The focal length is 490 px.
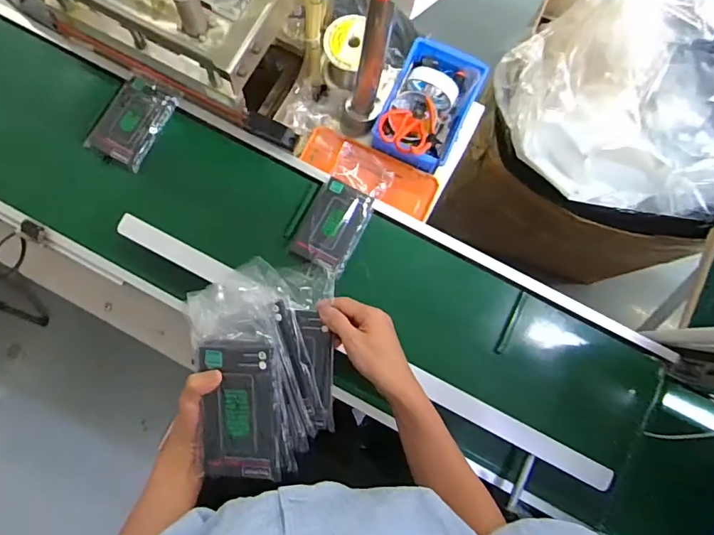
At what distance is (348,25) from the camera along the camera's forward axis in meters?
0.790

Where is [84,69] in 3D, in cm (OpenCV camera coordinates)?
(-44.4, -32.2, 75.2)

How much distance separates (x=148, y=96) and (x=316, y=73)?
11.06 inches

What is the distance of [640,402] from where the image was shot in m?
0.750

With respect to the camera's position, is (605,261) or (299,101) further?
(605,261)

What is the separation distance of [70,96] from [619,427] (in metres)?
0.990

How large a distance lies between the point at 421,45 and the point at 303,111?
0.228 m

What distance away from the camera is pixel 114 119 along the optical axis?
2.365ft

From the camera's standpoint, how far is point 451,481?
1.597 feet

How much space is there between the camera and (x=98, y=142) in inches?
28.10

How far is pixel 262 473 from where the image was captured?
482mm

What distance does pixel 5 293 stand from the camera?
1.332m

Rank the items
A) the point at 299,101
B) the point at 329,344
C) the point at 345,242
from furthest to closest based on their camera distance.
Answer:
the point at 299,101
the point at 345,242
the point at 329,344

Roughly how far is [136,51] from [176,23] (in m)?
0.164

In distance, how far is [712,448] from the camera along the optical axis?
0.753 m

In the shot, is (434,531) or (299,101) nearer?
(434,531)

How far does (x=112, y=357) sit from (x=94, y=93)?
90.3 centimetres

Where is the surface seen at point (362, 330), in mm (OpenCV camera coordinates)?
(4, 67, 521)

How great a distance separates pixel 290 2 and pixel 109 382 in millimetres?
1223

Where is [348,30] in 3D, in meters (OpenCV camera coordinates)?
(-0.017, -0.383, 0.785)

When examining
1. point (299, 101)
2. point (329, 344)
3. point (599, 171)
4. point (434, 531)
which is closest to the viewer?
point (434, 531)

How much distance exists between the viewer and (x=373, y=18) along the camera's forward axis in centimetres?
61.8
